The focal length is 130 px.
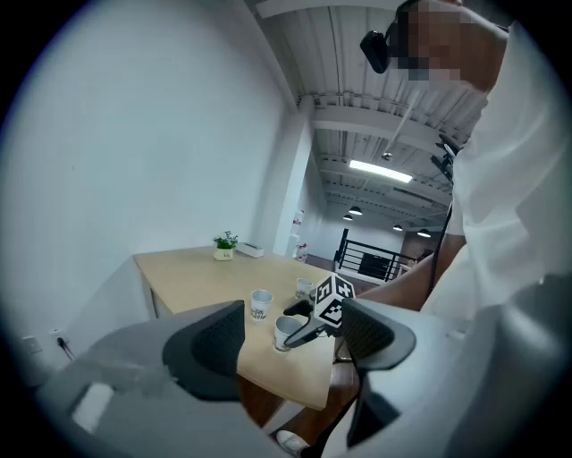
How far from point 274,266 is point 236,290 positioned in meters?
0.44

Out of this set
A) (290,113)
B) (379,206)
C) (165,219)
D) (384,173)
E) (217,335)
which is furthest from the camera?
(379,206)

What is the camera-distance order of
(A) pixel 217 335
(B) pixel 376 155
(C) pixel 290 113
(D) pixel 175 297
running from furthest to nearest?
(B) pixel 376 155, (C) pixel 290 113, (D) pixel 175 297, (A) pixel 217 335

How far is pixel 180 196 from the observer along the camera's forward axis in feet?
2.32

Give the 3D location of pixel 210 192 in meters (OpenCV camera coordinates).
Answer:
(-0.578, -0.280, 0.911)

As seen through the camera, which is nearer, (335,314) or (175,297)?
(335,314)

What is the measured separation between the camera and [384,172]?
2.03 metres

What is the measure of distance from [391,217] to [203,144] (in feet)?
19.23

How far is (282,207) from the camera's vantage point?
1596 millimetres

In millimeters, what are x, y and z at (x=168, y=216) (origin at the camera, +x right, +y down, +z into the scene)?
(-722, -85, 659)

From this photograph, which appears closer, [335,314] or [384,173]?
[335,314]

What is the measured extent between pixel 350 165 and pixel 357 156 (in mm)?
942

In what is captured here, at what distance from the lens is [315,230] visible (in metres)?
4.92

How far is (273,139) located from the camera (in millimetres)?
1429

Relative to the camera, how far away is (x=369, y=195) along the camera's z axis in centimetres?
442.0

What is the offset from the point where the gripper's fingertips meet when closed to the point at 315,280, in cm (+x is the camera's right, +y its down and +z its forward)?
(17.6, 28.7, 75.9)

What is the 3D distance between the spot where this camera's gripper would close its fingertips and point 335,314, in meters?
0.19

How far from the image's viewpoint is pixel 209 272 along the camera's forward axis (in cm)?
62.8

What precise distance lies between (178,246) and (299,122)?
197.5 cm

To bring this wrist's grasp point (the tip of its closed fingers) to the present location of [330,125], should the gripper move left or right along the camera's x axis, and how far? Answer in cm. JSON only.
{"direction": "right", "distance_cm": 65.0}

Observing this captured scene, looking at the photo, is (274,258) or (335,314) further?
(274,258)

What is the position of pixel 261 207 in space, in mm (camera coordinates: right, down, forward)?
(-320, -280, 1606)

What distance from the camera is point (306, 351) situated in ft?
1.03

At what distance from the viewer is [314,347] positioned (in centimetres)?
33.1

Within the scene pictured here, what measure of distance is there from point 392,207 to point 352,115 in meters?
4.03

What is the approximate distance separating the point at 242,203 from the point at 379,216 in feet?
16.86

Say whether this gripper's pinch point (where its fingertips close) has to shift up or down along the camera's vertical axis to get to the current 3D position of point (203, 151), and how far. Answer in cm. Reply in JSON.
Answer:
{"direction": "up", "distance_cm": 58.8}
